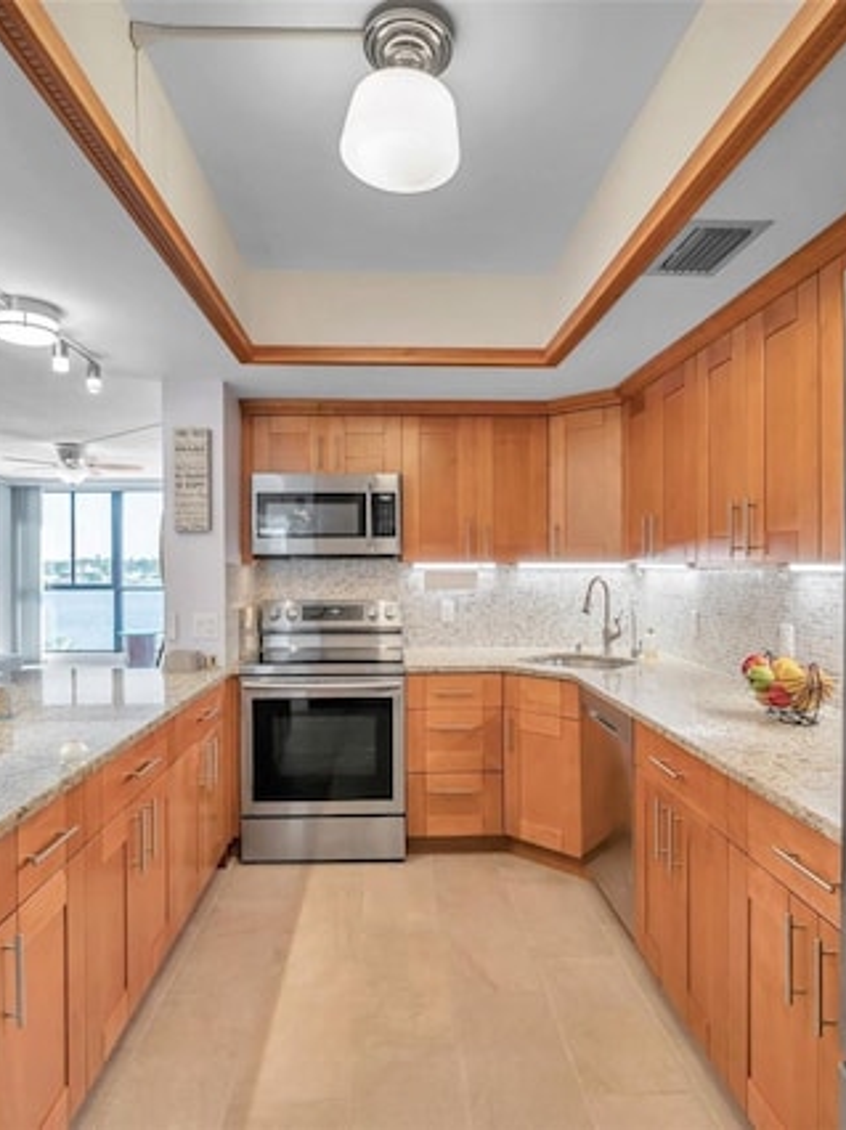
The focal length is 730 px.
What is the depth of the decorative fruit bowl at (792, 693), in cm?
218.6
